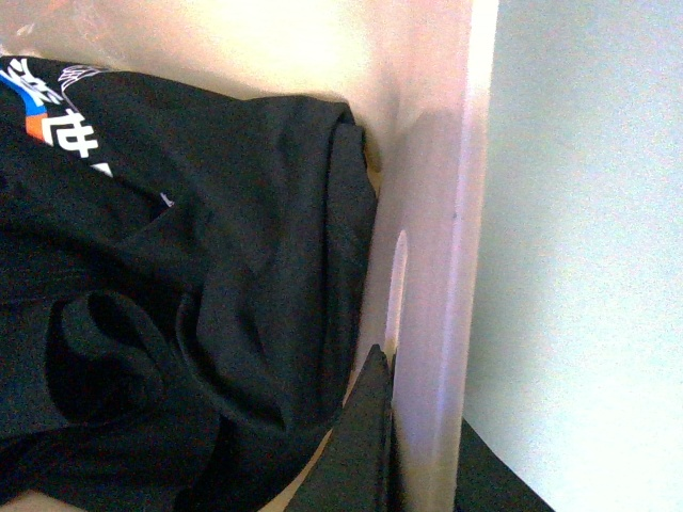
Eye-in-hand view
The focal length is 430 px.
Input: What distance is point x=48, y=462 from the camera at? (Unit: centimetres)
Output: 21 centimetres from the camera.
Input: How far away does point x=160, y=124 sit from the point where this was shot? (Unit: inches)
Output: 8 inches, roughly.
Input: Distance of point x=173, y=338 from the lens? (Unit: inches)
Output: 9 inches or so.
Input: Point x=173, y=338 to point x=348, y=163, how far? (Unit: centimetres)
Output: Somewhere around 13 centimetres.
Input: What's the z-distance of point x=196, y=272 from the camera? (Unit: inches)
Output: Looks like 9 inches.
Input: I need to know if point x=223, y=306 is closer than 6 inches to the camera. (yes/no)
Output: No.
